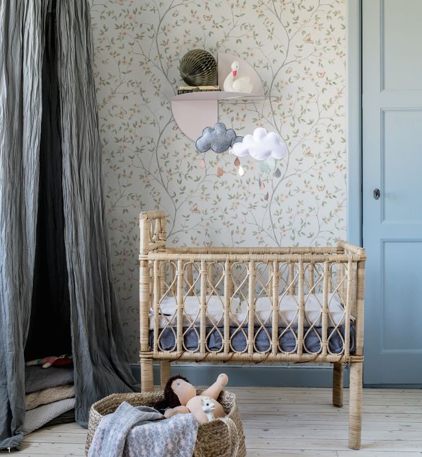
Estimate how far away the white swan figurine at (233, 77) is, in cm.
258.0
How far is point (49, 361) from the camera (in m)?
2.529
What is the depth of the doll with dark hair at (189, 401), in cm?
191.6
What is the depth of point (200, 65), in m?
2.574
